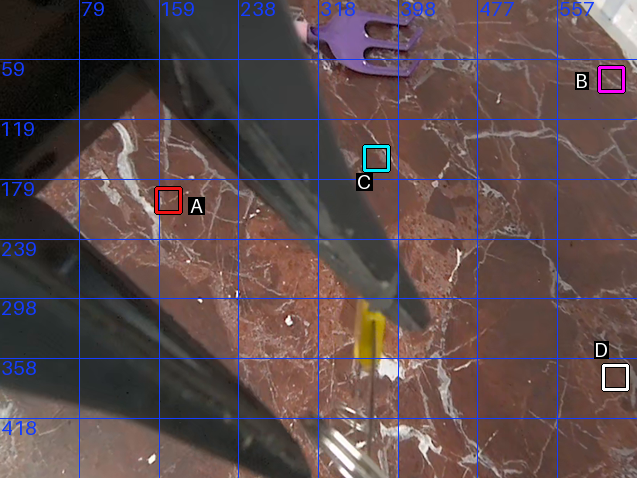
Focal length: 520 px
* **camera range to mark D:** 359 millimeters.
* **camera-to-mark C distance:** 440 millimeters.
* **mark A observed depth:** 426 millimeters.
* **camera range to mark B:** 475 millimeters.
